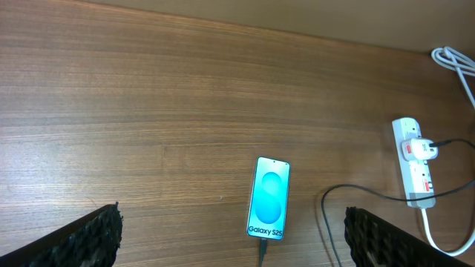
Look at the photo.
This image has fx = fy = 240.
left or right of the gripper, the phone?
Right
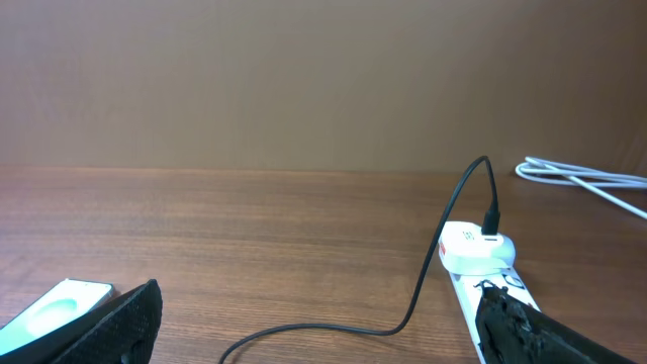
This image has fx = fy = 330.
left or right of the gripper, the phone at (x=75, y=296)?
Left
